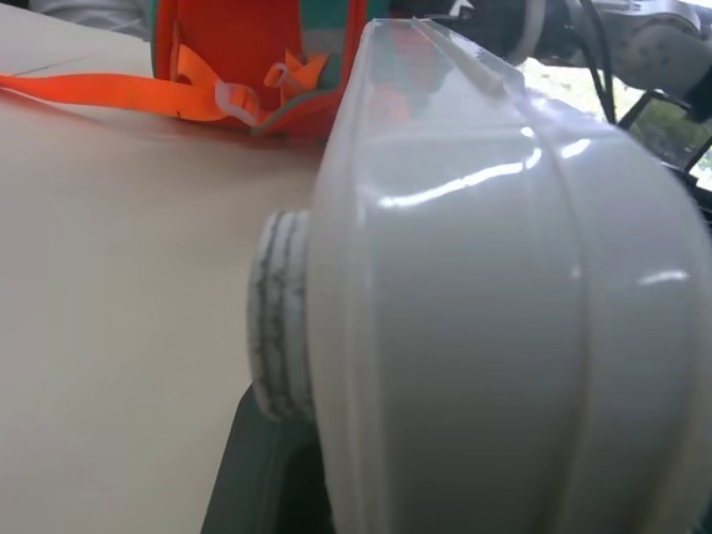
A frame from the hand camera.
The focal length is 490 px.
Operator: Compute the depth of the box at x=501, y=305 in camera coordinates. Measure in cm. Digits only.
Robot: 5.0
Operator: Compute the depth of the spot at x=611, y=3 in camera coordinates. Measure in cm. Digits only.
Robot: 32.3
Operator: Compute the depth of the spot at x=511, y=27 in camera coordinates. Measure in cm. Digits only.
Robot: 31.4
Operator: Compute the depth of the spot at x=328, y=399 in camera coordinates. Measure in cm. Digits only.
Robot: 5.1
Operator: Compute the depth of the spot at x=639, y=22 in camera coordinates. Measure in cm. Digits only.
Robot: 32.2
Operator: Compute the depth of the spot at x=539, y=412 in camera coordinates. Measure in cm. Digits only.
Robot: 4.9
